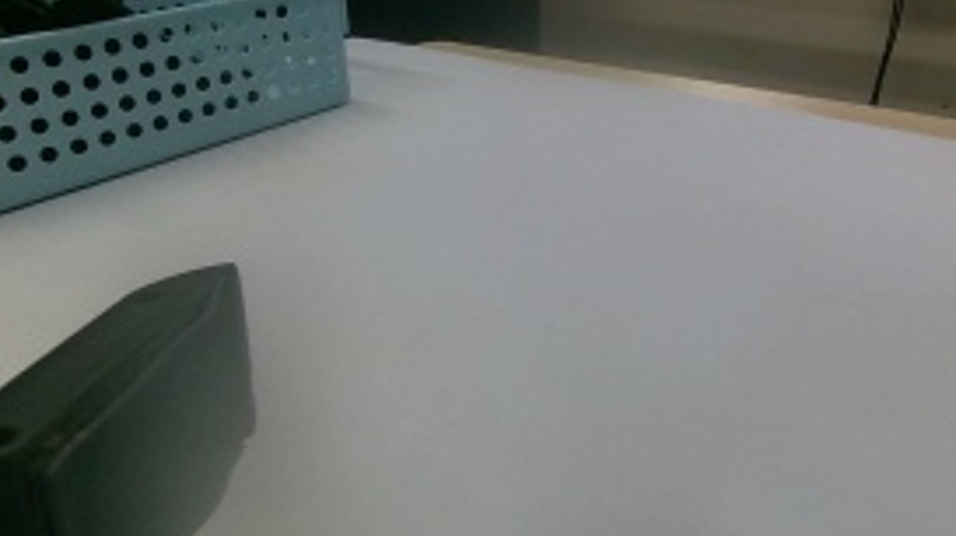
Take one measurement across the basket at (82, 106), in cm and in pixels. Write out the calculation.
Actual span ≈ 8.0 cm
Opposite edges: (64, 33), (108, 181)
Span in pixels = √((108 − 64)² + (181 − 33)²) = 154 px
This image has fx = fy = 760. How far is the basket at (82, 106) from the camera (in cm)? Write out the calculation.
Depth = focal length × actual span / span in pixels = 760 × 8.0 / 154 = 39.5 cm
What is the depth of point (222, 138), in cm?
46.3
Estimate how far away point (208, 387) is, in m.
0.078
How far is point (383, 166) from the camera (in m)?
0.420
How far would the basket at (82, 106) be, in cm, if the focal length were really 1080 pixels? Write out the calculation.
Depth = focal length × actual span / span in pixels = 1080 × 8.0 / 154 = 56.1 cm
